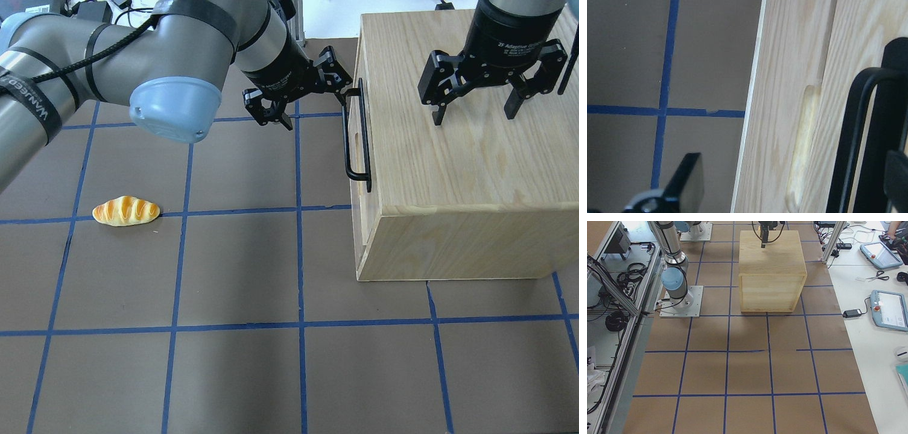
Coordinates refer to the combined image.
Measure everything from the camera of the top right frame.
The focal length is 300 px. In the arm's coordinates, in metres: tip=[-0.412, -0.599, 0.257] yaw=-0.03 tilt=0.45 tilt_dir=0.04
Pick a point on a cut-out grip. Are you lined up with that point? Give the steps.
Cut-out grip: at (800, 147)
Spot straight below the gripper: (697, 87)
Error right in the image ≈ 0.065 m
Error up in the image ≈ -0.041 m
Image right, in the arm's axes = (cos(yaw), sin(yaw)) = (cos(-0.03), sin(-0.03)) = (1.000, -0.030)
Image up, in the arm's axes = (-sin(yaw), cos(yaw)) = (0.030, 1.000)
Move = error right · image right + error up · image up = 0.065 · (1.000, -0.030) + (-0.041) · (0.030, 1.000) = (0.064, -0.043) m
Target = tip + move = (-0.412, -0.599) + (0.064, -0.043) = (-0.348, -0.642) m
Distance to move = √(0.064² + (-0.043)²) = 0.077 m
Lined up (within 0.02 m)? 0.077 ≥ 0.02, so no
